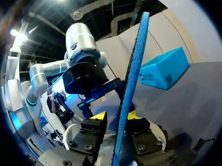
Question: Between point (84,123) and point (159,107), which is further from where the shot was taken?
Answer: point (159,107)

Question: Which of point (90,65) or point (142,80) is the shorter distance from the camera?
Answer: point (90,65)

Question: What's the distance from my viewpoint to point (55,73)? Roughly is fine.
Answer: 16in

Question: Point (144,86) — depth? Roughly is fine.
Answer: 21in

